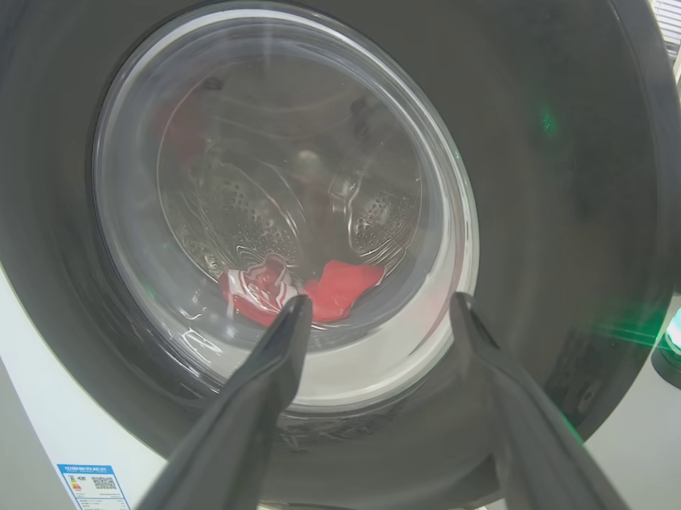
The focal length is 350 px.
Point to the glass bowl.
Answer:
(267, 141)

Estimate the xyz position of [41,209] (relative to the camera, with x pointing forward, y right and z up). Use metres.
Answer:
(0.305, -0.244, 0.037)

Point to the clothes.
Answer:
(335, 290)

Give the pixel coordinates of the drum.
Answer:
(246, 212)

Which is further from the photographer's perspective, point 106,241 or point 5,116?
point 106,241

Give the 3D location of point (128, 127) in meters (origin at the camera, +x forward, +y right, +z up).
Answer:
(0.313, -0.178, 0.108)

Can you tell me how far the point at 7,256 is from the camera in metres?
0.294

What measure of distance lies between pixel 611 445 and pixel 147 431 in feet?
2.713

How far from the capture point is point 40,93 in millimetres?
271

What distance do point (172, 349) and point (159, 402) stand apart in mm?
54

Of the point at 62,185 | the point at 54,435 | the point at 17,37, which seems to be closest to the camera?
the point at 17,37

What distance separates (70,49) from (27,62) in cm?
3.1

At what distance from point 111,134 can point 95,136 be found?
0.012 meters

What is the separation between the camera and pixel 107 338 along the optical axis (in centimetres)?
34.8

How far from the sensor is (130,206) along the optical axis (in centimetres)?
34.7

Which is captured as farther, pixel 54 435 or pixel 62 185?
pixel 54 435

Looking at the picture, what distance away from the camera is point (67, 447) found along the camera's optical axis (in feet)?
1.450

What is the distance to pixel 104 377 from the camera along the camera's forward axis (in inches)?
13.91

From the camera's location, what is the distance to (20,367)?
1.289 feet

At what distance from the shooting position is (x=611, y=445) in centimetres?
62.0
